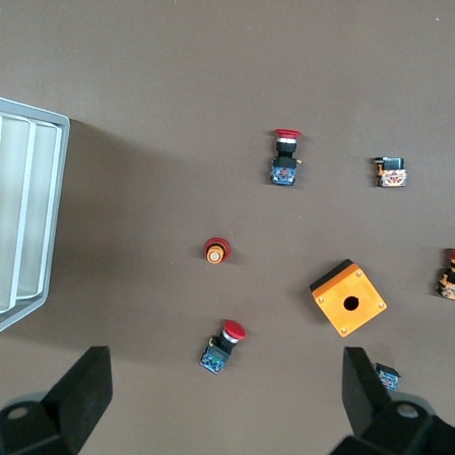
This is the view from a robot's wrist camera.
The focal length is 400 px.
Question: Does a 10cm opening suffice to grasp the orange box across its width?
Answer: yep

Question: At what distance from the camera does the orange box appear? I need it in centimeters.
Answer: 55.4cm

